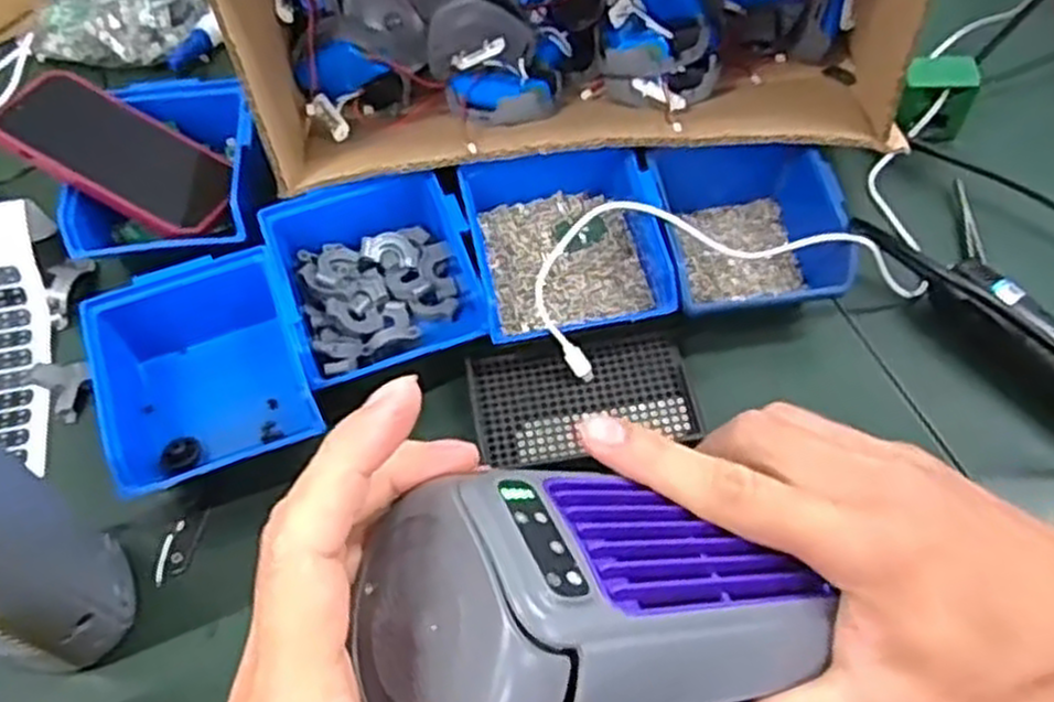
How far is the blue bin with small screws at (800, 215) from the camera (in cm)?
56.8
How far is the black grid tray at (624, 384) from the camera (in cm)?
53.5
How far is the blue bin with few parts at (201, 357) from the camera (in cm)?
53.3
